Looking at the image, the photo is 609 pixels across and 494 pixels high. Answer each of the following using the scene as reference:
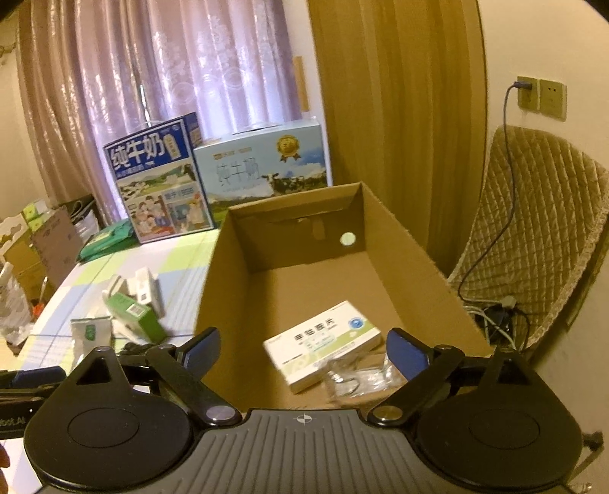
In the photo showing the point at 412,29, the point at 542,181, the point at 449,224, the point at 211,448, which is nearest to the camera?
the point at 211,448

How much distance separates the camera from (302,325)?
1.130 ft

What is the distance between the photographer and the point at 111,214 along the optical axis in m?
1.472

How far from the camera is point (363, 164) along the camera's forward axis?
0.722m

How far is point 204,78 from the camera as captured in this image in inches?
47.05

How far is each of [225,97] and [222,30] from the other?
394 millimetres

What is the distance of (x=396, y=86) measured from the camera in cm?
60.1

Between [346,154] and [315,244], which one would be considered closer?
[315,244]

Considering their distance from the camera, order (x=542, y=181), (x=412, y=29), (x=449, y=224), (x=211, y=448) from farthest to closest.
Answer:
(x=449, y=224)
(x=412, y=29)
(x=542, y=181)
(x=211, y=448)

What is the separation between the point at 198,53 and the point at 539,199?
1579 millimetres

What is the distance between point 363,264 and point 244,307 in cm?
20.5

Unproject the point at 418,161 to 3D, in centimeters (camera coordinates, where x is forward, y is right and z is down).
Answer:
(72.5, 32.3, -28.7)

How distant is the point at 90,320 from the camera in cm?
40.1

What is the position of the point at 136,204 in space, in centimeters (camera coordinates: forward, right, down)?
(59.7, -41.0, -14.2)

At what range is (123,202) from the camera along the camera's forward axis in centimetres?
58.9

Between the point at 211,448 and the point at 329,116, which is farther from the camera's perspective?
the point at 329,116

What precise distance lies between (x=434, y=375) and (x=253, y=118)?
153.0cm

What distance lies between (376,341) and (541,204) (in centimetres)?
52.2

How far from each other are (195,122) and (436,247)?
823mm

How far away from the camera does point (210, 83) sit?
3.983ft

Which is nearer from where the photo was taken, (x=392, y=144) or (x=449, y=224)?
(x=392, y=144)

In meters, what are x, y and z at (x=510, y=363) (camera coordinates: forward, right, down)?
(0.066, 0.063, 0.031)

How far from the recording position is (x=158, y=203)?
0.604 metres
